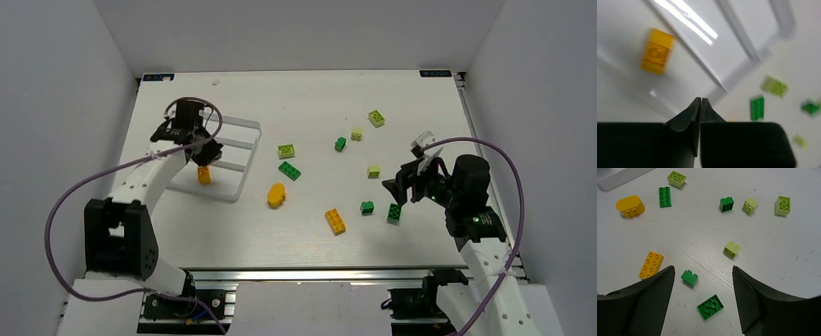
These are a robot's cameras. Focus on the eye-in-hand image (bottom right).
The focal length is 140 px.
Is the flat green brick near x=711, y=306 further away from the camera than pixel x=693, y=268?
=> No.
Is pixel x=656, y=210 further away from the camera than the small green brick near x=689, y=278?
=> Yes.
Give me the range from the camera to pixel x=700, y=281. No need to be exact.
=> Pixel x=700, y=281 sits about 13 inches away.
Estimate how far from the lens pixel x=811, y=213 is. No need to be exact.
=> Its depth is about 15 inches.
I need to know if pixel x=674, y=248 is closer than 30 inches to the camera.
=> Yes.
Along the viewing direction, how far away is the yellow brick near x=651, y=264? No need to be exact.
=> 12 inches from the camera.
